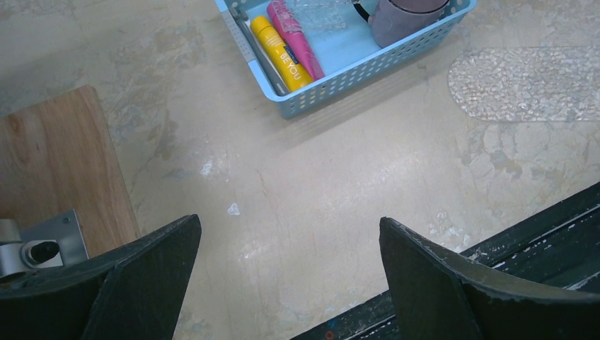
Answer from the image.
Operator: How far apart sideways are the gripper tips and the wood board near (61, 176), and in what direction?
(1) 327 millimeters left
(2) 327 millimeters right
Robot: (1) 327 millimeters left
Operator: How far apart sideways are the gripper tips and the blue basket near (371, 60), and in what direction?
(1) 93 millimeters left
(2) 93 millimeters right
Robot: (2) 93 millimeters right
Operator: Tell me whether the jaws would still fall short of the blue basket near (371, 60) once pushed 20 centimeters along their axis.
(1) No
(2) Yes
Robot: (2) Yes
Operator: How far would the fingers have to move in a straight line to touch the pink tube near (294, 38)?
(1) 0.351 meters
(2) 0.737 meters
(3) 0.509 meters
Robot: (1) 0.351 meters
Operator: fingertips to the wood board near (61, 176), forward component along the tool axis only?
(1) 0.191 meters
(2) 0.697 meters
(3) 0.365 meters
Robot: (1) 0.191 meters
